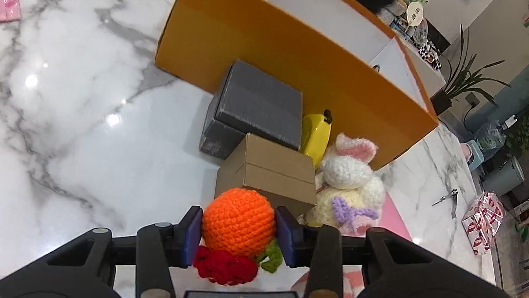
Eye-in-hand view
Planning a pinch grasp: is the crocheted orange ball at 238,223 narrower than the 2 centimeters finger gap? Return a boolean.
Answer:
False
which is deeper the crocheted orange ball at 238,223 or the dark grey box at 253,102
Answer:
The more distant is the dark grey box.
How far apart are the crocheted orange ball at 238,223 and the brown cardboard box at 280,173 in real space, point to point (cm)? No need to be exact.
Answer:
It comes to 8 centimeters.
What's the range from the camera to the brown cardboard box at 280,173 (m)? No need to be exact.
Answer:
Maybe 0.19 meters.
